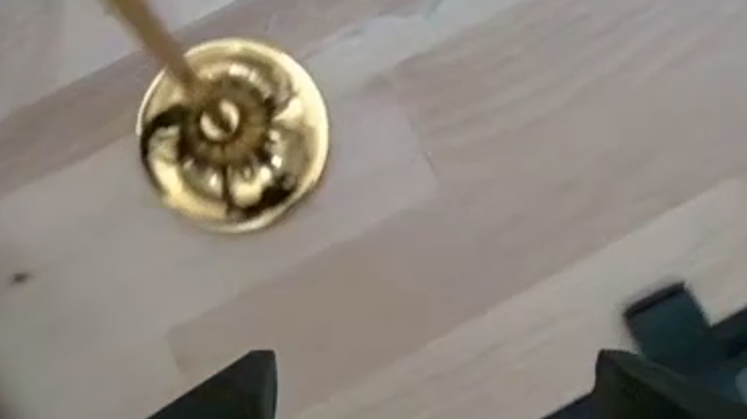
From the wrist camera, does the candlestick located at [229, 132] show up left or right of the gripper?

left

